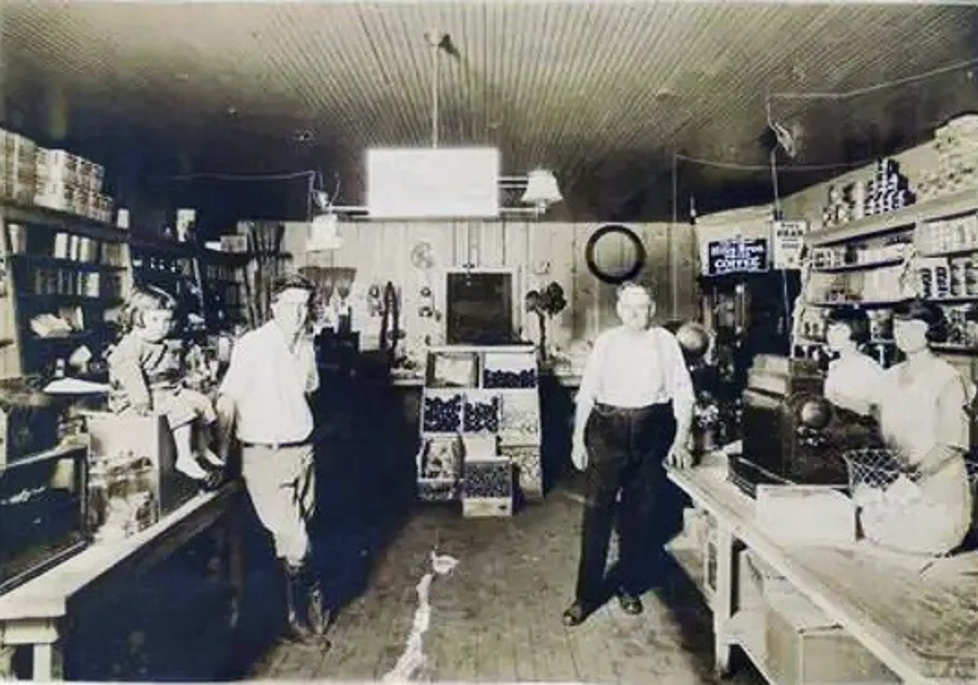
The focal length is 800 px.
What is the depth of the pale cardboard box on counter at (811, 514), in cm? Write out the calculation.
Edges: (754, 513), (856, 516)
Actual span ≈ 28.1 cm
Span in the image = √((856 - 754)² + (516 - 513)²) = 102 px
Distance from the camera = focal length · actual span / span in the image = 800 · 28.1 / 102 = 220.4 cm
